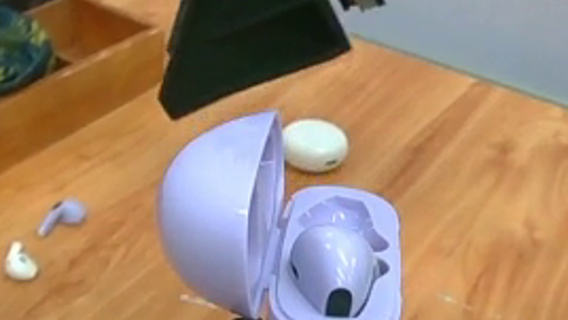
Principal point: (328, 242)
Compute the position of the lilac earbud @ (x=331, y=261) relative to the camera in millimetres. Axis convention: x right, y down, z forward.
(0, 3, 121)
